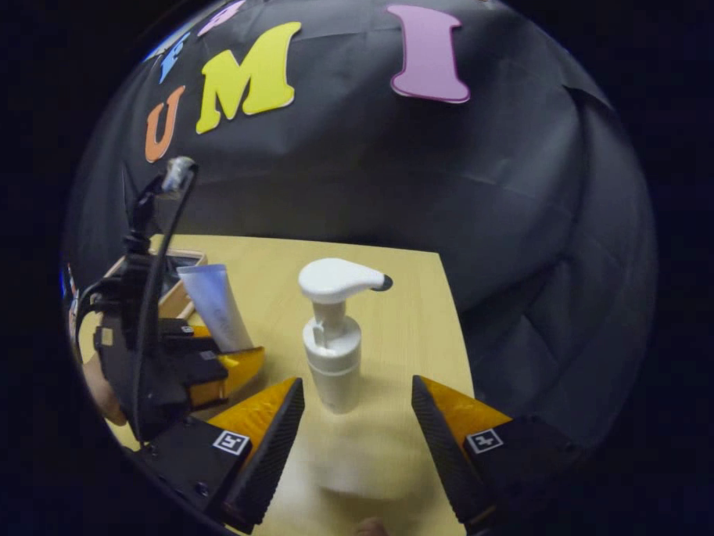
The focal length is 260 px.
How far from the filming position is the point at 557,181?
19.05 inches

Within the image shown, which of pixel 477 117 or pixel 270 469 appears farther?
pixel 477 117

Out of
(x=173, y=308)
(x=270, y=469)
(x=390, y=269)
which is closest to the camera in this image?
(x=270, y=469)

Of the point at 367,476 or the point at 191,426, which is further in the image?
the point at 367,476

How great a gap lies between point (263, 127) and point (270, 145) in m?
0.06

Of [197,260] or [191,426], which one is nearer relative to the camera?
[191,426]

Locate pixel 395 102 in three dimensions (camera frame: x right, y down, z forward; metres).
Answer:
(0.084, -0.414, 0.452)

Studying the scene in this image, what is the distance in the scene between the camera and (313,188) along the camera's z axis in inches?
23.23

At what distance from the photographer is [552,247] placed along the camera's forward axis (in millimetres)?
594

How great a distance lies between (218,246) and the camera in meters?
0.64

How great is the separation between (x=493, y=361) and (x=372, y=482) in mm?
889

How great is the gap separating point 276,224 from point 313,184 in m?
0.17

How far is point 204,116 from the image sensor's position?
0.49 m

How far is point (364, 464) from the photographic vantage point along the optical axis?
19.1 cm

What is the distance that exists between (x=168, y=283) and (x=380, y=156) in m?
0.56

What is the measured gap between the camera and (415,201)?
0.59 meters

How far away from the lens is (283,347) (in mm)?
347

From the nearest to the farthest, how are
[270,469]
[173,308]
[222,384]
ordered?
[270,469], [222,384], [173,308]

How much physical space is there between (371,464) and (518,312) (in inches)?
30.78

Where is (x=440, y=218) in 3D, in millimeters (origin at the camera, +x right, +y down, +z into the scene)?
(206, -141, 603)

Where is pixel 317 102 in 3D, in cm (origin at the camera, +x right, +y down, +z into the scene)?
(-8.6, -42.6, 46.3)

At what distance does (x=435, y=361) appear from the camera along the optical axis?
319 mm

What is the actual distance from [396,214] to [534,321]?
59.7cm
